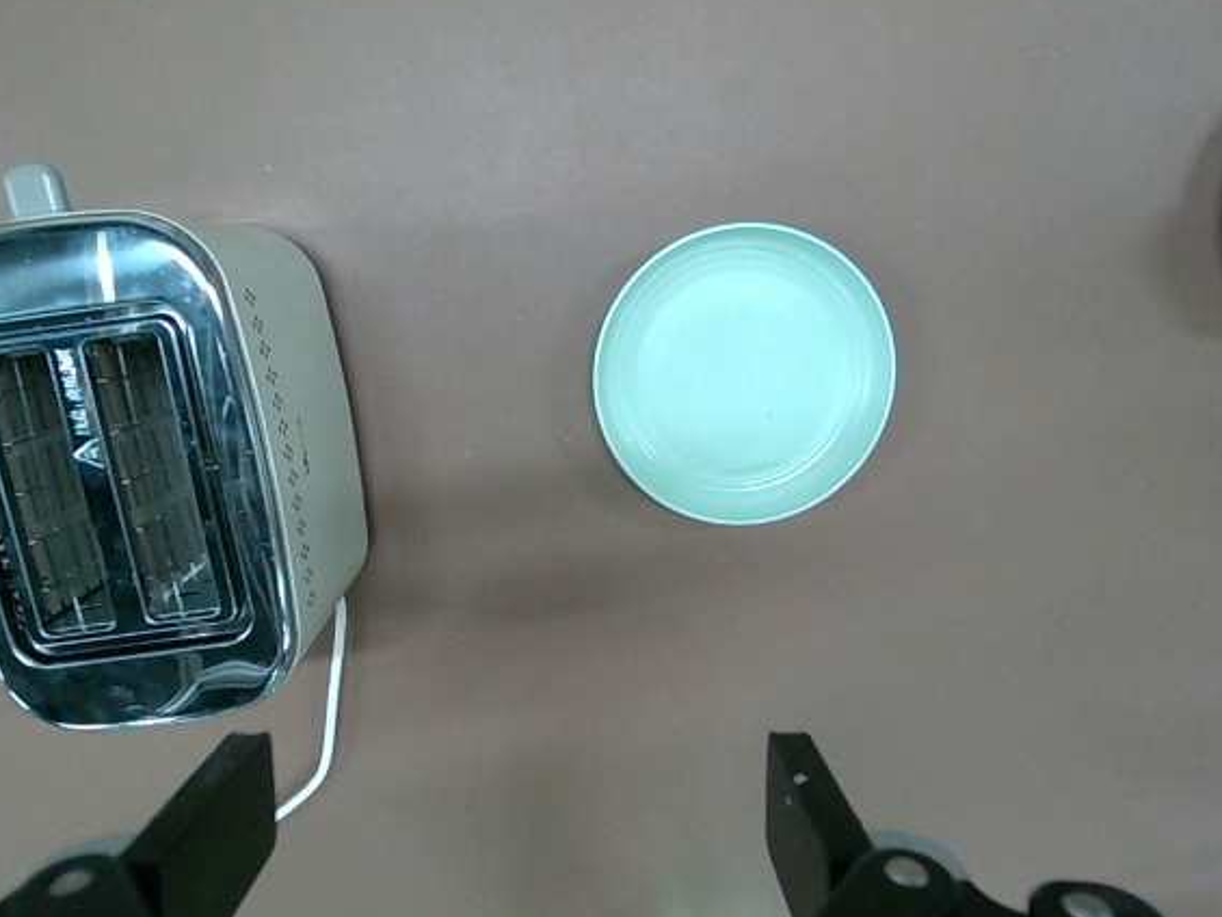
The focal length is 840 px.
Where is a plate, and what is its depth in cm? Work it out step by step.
Location: (745, 364)
Edge pixels: (593, 374), (894, 374)
Apparent size = 894 - 593 = 301 px
Physical size: about 20.0 cm
Depth = focal length * physical size / apparent size = 840 * 20.0 / 301 = 55.8 cm
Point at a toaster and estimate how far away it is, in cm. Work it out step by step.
Location: (128, 386)
Edge pixels: (86, 213), (211, 712)
Apparent size = sqrt((211 - 86)^2 + (712 - 213)^2) = 514 px
Physical size: about 24.4 cm
Depth = focal length * physical size / apparent size = 840 * 24.4 / 514 = 39.9 cm
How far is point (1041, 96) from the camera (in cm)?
54.2
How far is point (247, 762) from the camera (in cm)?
13.9
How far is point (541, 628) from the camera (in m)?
0.60
